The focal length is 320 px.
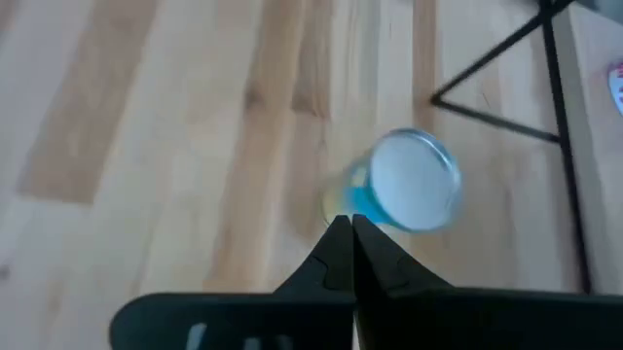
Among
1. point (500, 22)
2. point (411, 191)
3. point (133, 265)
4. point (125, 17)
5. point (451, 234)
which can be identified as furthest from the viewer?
point (500, 22)

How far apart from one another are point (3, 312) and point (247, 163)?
7.12 inches

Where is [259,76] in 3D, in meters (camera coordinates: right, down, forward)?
(-0.051, -0.094, 0.295)

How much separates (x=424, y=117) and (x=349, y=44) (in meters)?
0.114

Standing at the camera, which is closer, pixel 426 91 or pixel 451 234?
pixel 451 234

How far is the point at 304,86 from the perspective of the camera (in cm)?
30.9

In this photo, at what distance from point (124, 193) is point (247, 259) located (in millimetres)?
104

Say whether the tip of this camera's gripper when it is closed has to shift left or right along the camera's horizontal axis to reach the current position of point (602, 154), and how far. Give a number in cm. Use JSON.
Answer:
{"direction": "right", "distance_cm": 16.3}

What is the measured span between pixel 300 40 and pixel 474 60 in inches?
9.14

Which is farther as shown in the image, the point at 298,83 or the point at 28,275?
the point at 298,83

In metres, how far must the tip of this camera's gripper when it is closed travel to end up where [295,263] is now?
0.160

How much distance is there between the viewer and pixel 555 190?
0.380m

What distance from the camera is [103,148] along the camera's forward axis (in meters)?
0.236

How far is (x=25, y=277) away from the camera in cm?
20.1

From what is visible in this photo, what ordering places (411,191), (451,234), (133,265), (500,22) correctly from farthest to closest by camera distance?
(500,22) > (451,234) > (133,265) > (411,191)

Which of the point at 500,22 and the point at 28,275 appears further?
the point at 500,22

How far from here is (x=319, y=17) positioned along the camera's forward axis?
339 mm

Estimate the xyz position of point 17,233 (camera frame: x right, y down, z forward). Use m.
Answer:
(-0.195, 0.037, 0.206)

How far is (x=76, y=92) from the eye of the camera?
24.0cm

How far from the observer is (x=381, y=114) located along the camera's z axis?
0.329 meters

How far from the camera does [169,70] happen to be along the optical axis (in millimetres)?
269

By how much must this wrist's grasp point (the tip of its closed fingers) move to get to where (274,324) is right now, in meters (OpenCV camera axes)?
(-0.015, -0.002, -0.073)

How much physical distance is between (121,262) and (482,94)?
0.413 meters

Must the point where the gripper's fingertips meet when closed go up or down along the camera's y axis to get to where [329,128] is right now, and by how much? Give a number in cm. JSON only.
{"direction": "up", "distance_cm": 6.5}

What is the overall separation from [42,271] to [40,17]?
197 mm

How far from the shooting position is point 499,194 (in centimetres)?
35.1

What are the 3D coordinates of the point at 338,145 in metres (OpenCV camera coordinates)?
(0.023, -0.030, 0.302)
